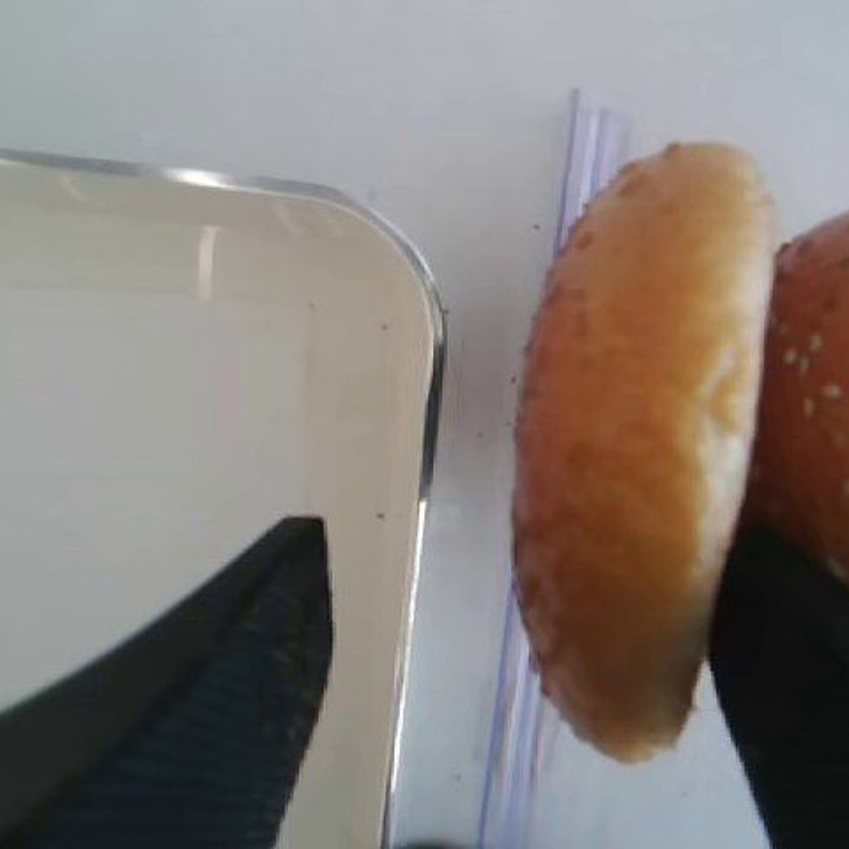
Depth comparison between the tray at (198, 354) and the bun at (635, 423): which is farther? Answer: tray
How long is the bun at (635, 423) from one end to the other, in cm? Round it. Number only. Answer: 8
